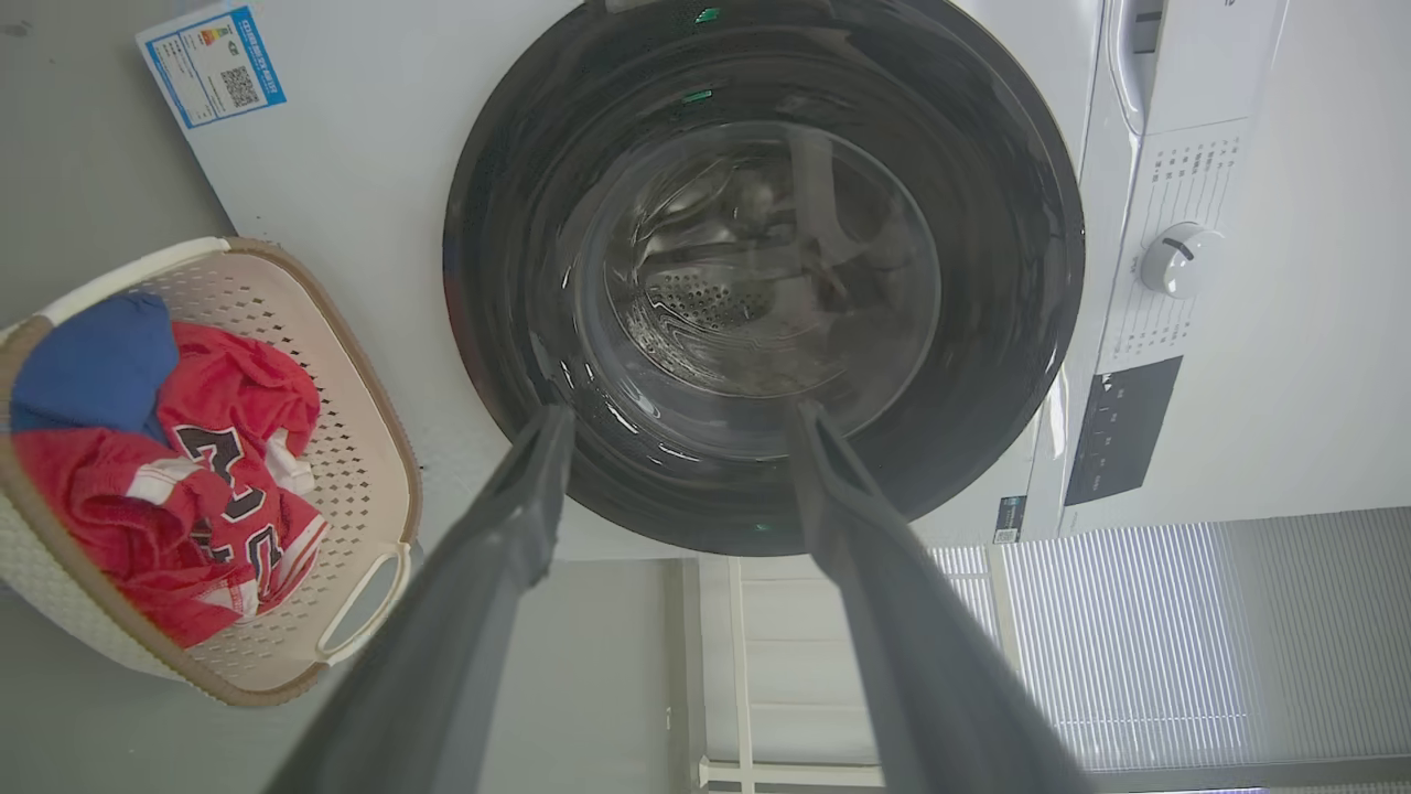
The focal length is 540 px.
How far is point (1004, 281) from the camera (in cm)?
39.3
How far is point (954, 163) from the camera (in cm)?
36.1
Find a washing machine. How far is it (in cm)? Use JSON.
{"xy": [668, 213], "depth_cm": 46.9}
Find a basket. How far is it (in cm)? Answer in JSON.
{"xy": [233, 285], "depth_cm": 41.0}
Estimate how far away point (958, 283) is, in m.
0.411
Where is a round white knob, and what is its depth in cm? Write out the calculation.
Position in the image: (1183, 251)
Endpoints: (1162, 293), (1196, 223)
Span in the image = √((1196 − 1162)² + (293 − 223)²) = 78 px
True span ≈ 5.7 cm
Depth = focal length × true span / span in the image = 540 × 5.7 / 78 = 39.5 cm
